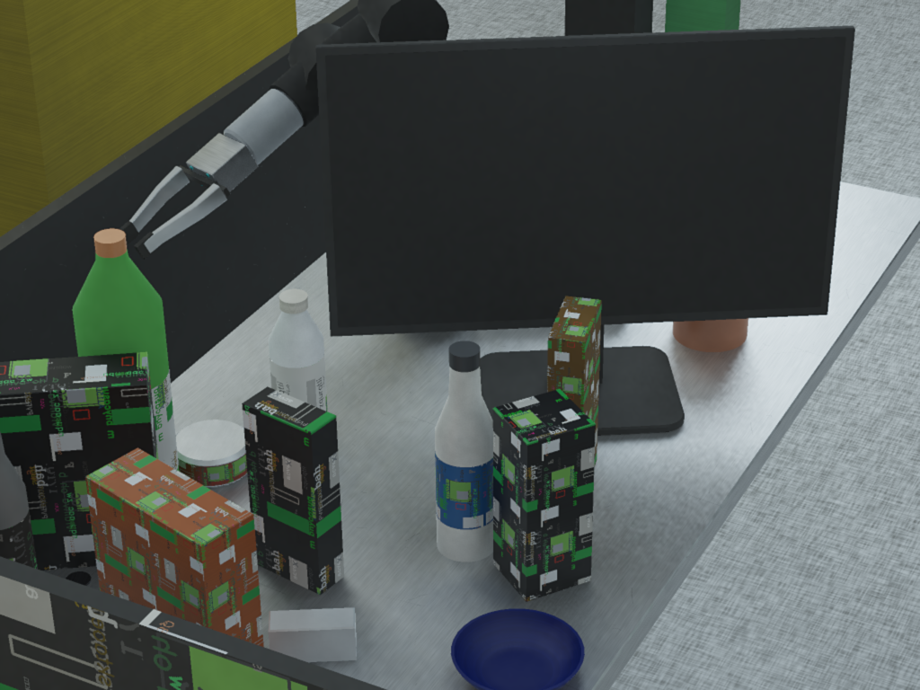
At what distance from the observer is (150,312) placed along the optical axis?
6.598 feet

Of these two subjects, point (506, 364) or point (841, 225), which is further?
point (841, 225)

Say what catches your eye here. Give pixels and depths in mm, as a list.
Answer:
- box [294,489]: 1963 mm

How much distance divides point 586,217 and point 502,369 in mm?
238

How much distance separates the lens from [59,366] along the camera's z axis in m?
1.981

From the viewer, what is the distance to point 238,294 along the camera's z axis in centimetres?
285.0

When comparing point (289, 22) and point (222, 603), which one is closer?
point (222, 603)

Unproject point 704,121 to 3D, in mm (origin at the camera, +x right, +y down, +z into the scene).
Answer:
(255, -232, 2142)

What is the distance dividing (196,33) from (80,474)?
1.600 metres

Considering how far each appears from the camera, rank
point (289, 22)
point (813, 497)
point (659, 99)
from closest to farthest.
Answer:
point (659, 99) < point (813, 497) < point (289, 22)

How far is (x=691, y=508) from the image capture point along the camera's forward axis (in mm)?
2127

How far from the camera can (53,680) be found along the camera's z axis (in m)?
1.679

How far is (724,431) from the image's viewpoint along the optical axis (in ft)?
7.375

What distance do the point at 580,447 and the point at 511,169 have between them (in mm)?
362

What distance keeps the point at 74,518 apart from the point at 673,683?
42.97 inches

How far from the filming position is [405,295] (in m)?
2.227

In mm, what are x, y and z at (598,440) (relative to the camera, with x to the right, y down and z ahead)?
(151, 104, 2236)

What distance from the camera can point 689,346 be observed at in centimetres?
239.6
